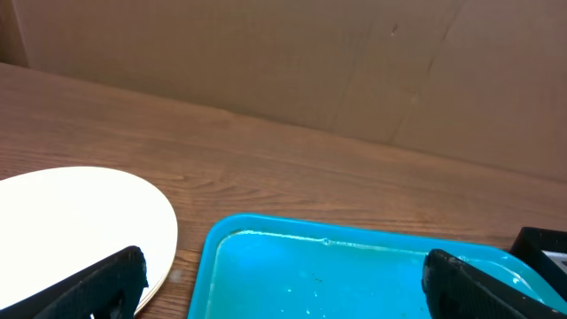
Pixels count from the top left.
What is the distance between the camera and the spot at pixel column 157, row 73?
563 millimetres.
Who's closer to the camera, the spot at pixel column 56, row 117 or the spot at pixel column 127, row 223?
The spot at pixel column 127, row 223.
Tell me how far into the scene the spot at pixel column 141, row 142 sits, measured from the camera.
430 millimetres.
